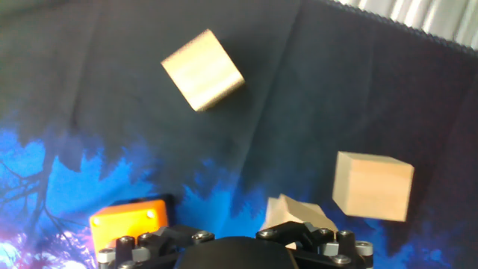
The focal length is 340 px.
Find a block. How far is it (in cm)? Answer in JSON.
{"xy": [372, 184], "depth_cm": 34.6}
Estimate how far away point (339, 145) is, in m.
0.403
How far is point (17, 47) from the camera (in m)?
0.406
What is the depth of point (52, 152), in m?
0.417
